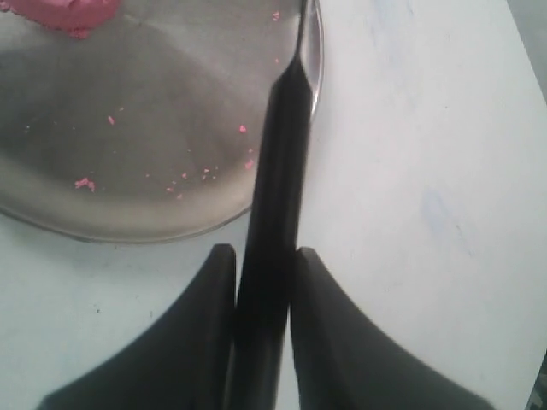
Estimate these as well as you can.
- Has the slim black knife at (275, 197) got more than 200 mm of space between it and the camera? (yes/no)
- No
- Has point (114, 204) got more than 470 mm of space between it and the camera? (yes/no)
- No
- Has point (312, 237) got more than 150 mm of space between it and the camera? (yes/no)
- Yes
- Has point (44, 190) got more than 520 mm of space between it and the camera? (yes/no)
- No
